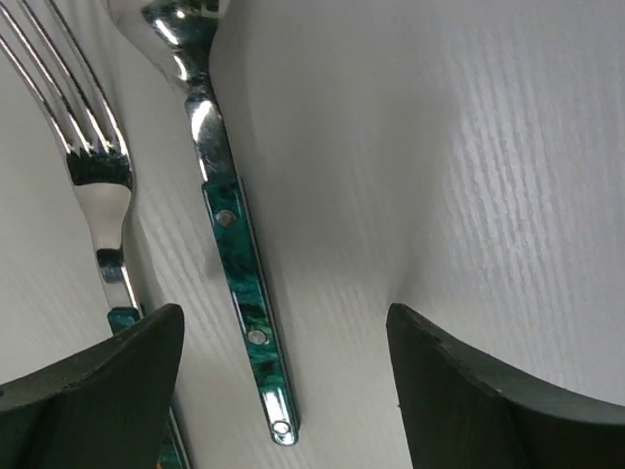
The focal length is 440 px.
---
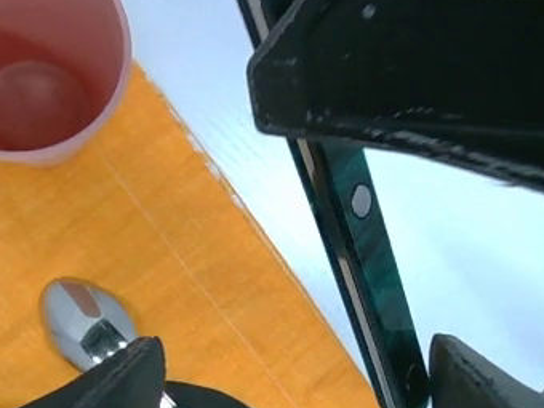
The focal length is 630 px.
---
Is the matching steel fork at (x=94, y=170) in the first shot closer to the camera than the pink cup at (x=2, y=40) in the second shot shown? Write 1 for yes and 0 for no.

1

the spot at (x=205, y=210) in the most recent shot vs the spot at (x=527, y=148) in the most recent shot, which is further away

The spot at (x=205, y=210) in the most recent shot

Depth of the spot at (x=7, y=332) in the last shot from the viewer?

338 mm

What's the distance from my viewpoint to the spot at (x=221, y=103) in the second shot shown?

383 mm

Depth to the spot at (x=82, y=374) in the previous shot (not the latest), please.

83 mm

